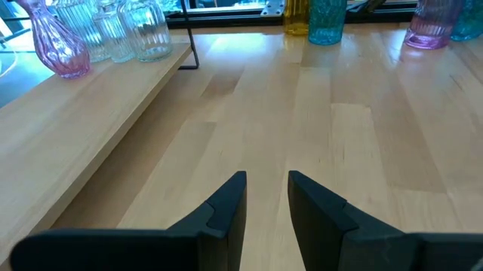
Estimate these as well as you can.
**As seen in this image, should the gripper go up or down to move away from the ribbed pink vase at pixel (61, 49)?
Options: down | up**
down

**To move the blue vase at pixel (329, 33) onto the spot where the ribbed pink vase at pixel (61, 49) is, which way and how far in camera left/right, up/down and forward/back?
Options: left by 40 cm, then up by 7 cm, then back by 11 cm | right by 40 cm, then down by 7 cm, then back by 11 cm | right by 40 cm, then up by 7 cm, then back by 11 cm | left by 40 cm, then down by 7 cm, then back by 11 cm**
left by 40 cm, then down by 7 cm, then back by 11 cm

